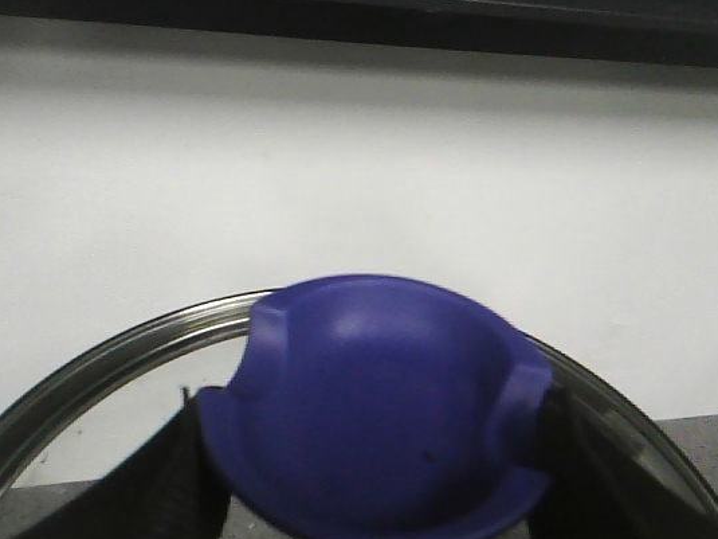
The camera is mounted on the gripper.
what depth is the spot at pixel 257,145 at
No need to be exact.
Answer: about 14 in
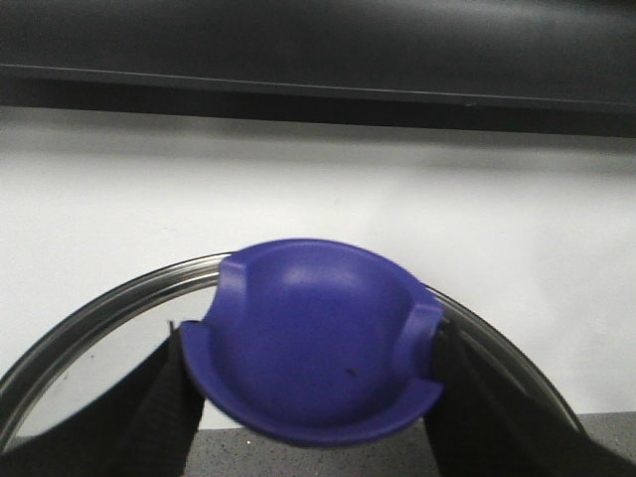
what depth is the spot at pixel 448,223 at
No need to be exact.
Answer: about 16 in
